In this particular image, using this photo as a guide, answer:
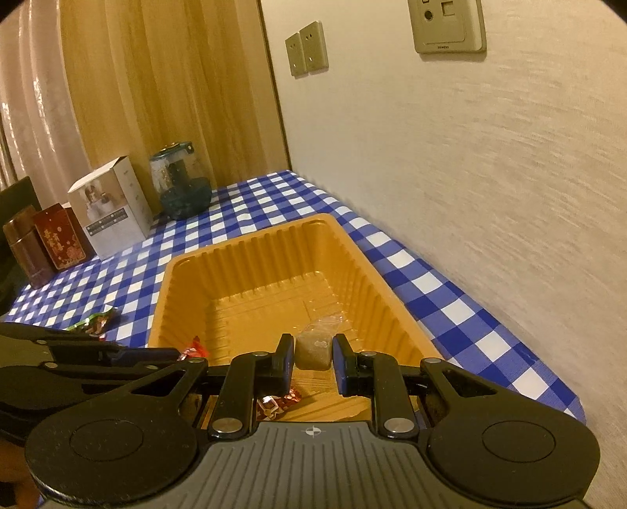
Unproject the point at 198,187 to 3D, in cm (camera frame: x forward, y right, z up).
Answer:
(58.8, -24.8, 18.1)

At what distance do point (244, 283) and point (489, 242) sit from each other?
0.930 feet

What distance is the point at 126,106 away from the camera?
50.8 centimetres

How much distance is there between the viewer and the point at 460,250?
0.284 metres

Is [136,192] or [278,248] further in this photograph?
[136,192]

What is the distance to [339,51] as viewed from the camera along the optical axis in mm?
334

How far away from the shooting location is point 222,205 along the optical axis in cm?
62.7

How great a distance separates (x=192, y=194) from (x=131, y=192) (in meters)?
0.146

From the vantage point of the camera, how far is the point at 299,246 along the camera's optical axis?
1.186ft

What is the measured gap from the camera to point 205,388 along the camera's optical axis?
0.265ft

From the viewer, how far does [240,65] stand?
1.862 ft

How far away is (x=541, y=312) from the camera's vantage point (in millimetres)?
197

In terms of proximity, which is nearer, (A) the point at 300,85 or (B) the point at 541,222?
(B) the point at 541,222

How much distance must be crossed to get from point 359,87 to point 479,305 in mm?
313

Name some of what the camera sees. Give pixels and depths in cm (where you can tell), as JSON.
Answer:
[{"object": "clear wrapper", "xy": [312, 351]}, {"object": "white box", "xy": [111, 208], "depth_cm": 49.9}, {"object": "red box", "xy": [58, 236]}, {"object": "brown tin", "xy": [26, 250]}, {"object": "glass jar", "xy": [178, 183]}]

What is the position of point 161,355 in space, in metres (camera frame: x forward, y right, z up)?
(0.179, -0.105, -0.059)

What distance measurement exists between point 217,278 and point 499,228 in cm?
31.6

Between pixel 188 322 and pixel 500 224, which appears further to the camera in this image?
pixel 188 322
